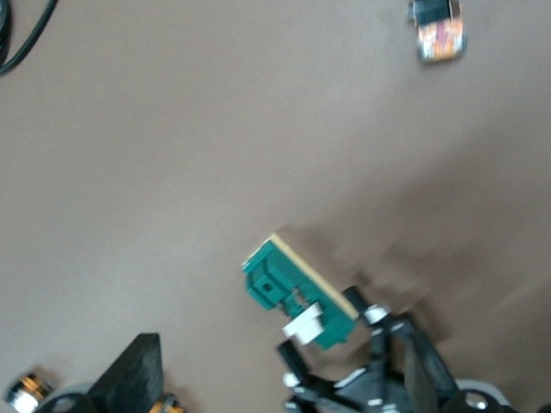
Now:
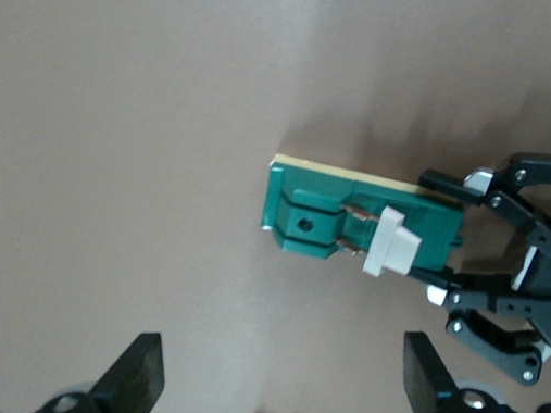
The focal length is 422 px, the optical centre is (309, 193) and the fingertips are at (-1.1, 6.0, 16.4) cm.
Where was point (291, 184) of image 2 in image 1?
[272, 261]
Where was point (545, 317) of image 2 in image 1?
out of view
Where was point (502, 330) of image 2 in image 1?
out of view
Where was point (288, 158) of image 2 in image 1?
[279, 240]
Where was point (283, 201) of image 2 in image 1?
[262, 266]
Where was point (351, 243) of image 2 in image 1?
[286, 309]
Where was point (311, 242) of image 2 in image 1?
[264, 297]
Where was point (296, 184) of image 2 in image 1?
[274, 262]
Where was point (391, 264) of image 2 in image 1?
[300, 334]
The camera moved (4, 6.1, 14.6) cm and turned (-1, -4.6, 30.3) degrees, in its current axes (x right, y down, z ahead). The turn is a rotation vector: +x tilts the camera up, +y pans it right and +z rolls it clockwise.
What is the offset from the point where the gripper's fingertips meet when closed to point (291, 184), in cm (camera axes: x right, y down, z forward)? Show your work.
In image 1: (272, 261)
Lens distortion: small
Without the rotation = (272, 261) rotated by (1, 4.6, -30.3) degrees = (342, 254)
Shift in y = 254 - 184 = 70 px
Pixels from centre = 254 - 193 = 61 px
Depth = (focal length · move down - pixels from centre · move ahead) / shift = (422 · 6.1 - 61 · 14.6) / 70 = (2574.2 - 890.6) / 70 = 1683.6 / 70 = 24.1 cm
Right of the camera = (x - centre x) · depth / focal length = (291 - 309) · 24.1 / 422 = -1.0 cm
Down from the camera = (y - centre y) · depth / focal length = (184 - 193) · 24.1 / 422 = -0.5 cm
Offset = (right, down, depth) - fingertips = (-1.0, -0.5, 24.1) - (-1.1, 6.0, 16.4) = (0.1, -6.5, 7.7) cm
Between the fingers? no
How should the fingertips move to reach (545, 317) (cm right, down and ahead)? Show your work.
In image 1: out of view, so can't triangulate
Depth by eye ≈ 23.4 cm
Right of the camera ≈ 13.2 cm
Down from the camera ≈ 7.0 cm
Offset = (right, down, depth) - fingertips = (13.2, 7.0, 23.4) - (-1.1, 6.0, 16.4) = (14.3, 1.0, 7.0) cm
Between the fingers? no
